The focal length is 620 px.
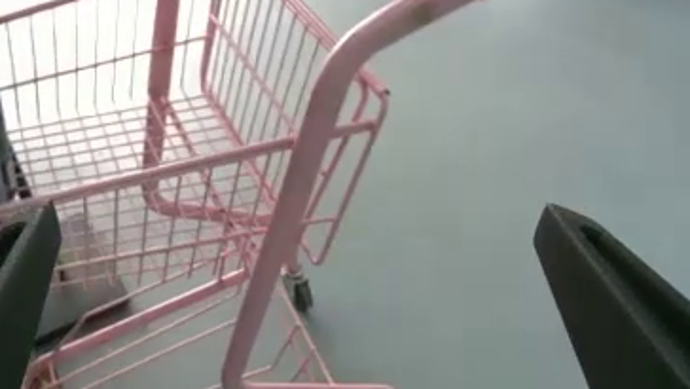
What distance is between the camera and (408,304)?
1.367m

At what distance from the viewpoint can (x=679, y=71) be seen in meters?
2.140

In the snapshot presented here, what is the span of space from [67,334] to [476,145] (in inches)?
45.28

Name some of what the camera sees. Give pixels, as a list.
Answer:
- cart (342, 112)

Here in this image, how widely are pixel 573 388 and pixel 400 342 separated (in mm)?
341

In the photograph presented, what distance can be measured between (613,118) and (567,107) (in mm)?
125

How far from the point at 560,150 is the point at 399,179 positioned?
0.470 m

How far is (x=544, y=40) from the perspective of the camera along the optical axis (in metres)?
2.191

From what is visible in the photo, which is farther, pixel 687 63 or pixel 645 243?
pixel 687 63

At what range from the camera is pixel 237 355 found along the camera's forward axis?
689mm

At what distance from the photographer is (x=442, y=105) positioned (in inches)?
73.25

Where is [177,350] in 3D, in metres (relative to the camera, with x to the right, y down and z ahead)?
(-0.338, 0.313, 1.197)

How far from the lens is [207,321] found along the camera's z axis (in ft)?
4.098

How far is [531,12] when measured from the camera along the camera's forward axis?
2326mm

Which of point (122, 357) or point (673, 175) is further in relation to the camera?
point (673, 175)

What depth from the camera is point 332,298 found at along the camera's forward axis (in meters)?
1.351

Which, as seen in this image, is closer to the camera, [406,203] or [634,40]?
[406,203]

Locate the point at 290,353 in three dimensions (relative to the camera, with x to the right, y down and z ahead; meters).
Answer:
(-0.112, 0.326, 1.245)
